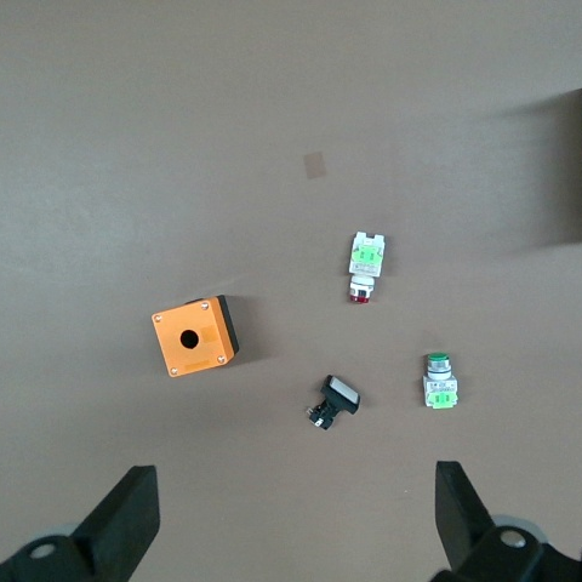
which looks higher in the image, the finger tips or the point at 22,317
In the image, the point at 22,317 appears higher than the finger tips.

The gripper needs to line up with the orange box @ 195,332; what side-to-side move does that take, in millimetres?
Should be 143 millimetres left.

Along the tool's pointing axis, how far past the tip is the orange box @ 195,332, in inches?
About 15 inches, forward only.

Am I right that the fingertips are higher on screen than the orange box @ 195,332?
No.

